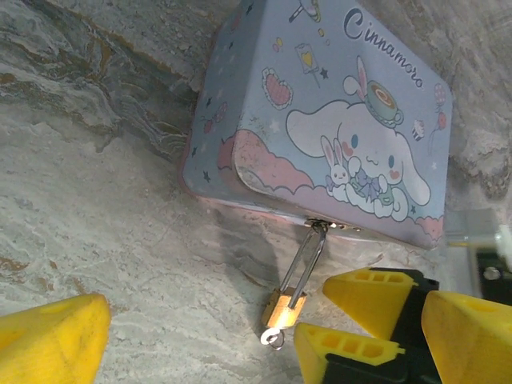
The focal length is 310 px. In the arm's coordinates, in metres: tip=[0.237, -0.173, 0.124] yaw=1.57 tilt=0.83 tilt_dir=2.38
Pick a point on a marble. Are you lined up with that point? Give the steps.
Marble: pixel (100, 75)
Spot straight below the gripper: (145, 268)
Error right in the picture ≈ -0.031 m
Error up in the picture ≈ 0.109 m
Picture right, in the arm's axes = (cos(yaw), sin(yaw)) = (cos(1.57), sin(1.57)) = (0.001, 1.000)
Picture up, in the arm's axes = (-sin(yaw), cos(yaw)) = (-1.000, 0.001)
Move = error right × picture right + error up × picture up = -0.031 × (0.001, 1.000) + 0.109 × (-1.000, 0.001) = (-0.109, -0.031) m
Goal = tip + move = (0.237, -0.173) + (-0.109, -0.031) = (0.128, -0.204) m
Length of the move = √((-0.109)² + (-0.031)²) = 0.113 m
Lined up (within 0.02 m)? 0.113 ≥ 0.02, so no
